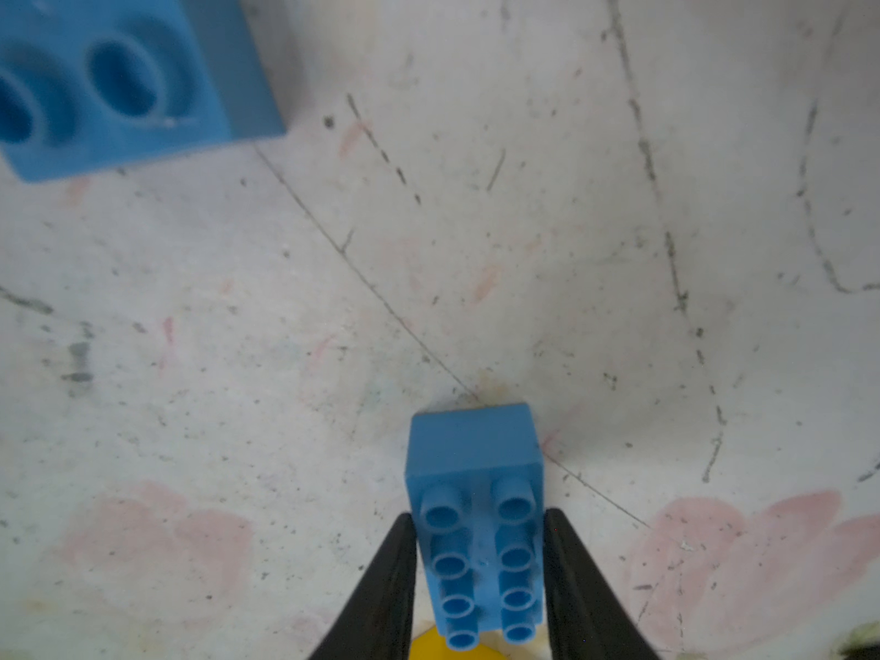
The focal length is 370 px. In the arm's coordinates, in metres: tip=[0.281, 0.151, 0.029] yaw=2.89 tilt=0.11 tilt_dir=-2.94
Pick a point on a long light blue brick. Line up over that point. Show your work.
Long light blue brick: pixel (473, 446)
Spot straight below the gripper: (477, 534)
Error right in the image ≈ -0.001 m
Error up in the image ≈ 0.024 m
Image right, in the arm's axes = (cos(yaw), sin(yaw)) = (cos(2.89), sin(2.89)) = (-0.969, 0.249)
Image up, in the arm's axes = (-sin(yaw), cos(yaw)) = (-0.249, -0.969)
Move = error right × image right + error up × image up = -0.001 × (-0.969, 0.249) + 0.024 × (-0.249, -0.969) = (-0.005, -0.024) m
Goal = tip + move = (0.281, 0.151) + (-0.005, -0.024) = (0.276, 0.127) m
Distance to move = √((-0.005)² + (-0.024)²) = 0.025 m
Already lined up (within 0.02 m)? 0.025 ≥ 0.02, so no
